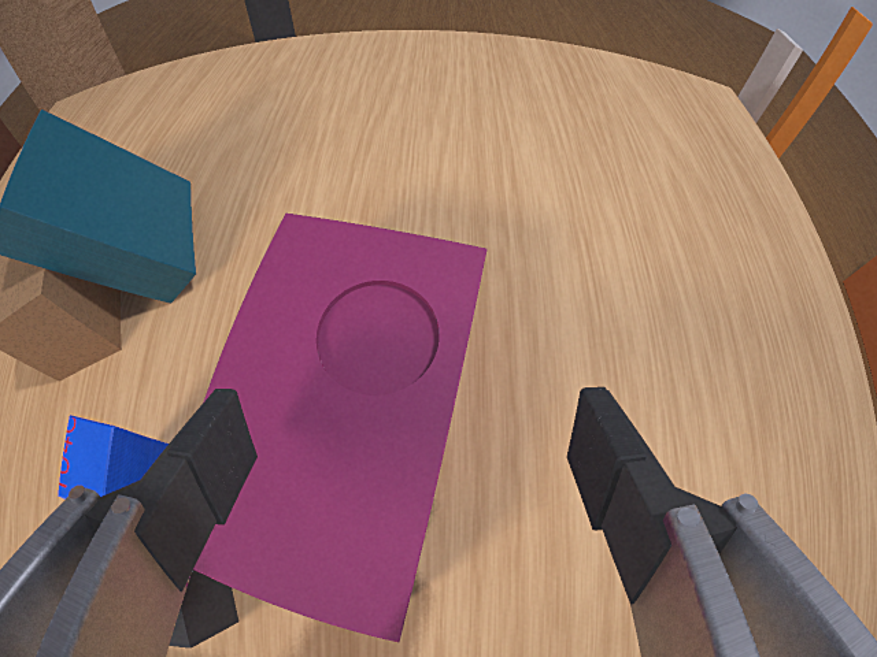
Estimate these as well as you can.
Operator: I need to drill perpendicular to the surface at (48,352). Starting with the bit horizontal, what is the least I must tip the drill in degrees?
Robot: 0
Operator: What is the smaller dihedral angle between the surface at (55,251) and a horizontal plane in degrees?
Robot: 90
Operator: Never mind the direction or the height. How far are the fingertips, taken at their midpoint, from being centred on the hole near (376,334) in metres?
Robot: 0.040
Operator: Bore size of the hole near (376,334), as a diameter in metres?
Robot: 0.044
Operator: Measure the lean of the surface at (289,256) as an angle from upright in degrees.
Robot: 90
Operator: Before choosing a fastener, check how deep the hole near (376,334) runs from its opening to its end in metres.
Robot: 0.003
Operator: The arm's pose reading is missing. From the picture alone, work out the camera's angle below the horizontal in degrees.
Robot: 66
